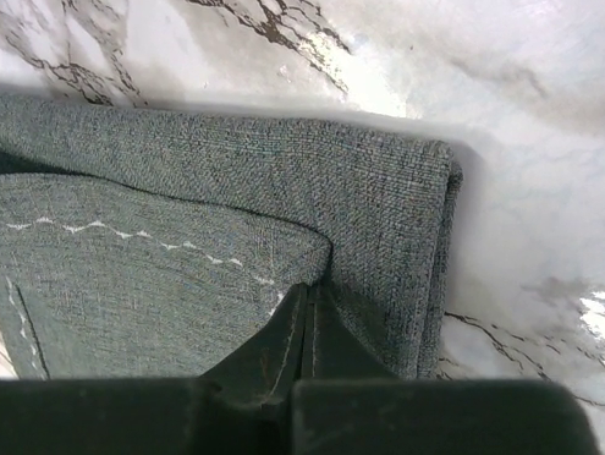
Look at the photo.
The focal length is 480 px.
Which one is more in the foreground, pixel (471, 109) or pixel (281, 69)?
Pixel (471, 109)
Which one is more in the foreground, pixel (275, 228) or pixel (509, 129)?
Pixel (509, 129)
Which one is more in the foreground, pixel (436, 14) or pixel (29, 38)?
Pixel (436, 14)
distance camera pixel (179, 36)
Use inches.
5.8 inches
